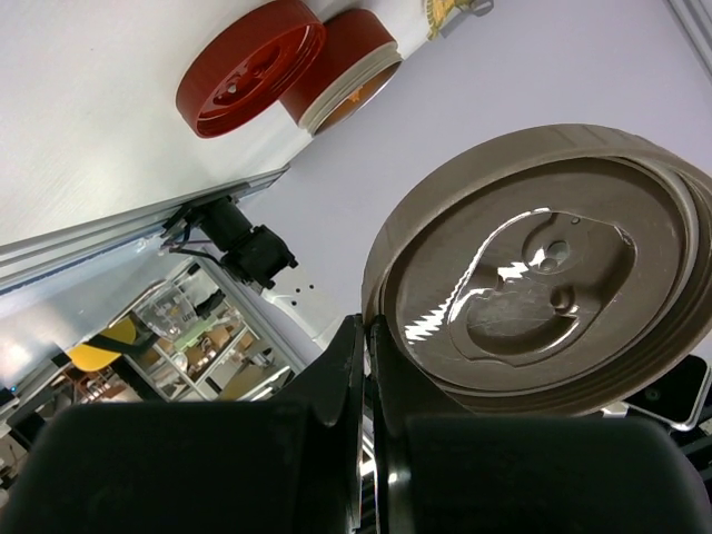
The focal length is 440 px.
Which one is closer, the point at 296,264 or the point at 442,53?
the point at 296,264

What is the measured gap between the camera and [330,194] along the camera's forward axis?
932mm

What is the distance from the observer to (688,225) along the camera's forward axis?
0.132 metres

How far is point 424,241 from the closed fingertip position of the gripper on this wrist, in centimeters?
3.7

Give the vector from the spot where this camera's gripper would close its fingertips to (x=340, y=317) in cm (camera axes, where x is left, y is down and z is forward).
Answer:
(3.1, 5.3, 47.8)

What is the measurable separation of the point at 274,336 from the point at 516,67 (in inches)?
29.44

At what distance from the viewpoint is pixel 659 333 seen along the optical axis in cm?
15.3

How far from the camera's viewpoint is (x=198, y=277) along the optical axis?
1.250 m

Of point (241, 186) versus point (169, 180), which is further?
point (241, 186)

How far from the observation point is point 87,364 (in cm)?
217.1

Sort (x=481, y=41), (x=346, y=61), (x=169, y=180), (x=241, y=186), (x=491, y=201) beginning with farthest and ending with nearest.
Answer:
(x=481, y=41)
(x=241, y=186)
(x=169, y=180)
(x=346, y=61)
(x=491, y=201)

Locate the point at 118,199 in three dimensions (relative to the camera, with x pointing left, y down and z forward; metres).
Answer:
(0.208, -0.058, 0.368)

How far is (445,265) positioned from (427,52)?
787 mm

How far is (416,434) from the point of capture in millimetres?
33

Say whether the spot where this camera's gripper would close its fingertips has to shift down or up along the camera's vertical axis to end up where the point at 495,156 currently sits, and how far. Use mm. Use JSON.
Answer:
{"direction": "up", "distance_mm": 49}

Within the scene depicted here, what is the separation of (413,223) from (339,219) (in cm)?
83.3

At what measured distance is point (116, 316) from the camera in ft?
3.261

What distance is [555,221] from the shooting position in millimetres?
133

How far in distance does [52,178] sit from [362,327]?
23.4cm

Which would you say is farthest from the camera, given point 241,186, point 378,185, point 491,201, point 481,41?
point 378,185

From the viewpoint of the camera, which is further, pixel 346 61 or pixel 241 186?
pixel 241 186

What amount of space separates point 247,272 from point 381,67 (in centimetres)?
35.3

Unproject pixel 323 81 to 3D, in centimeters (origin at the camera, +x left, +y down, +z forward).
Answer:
(3.1, -15.0, 35.0)

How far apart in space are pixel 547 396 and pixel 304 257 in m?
0.848

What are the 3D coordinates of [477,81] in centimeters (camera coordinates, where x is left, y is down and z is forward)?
(-21.8, -34.9, 81.2)

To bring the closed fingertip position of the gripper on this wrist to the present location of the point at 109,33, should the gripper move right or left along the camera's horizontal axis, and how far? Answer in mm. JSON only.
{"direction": "left", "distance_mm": 108}

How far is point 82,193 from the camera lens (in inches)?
11.99
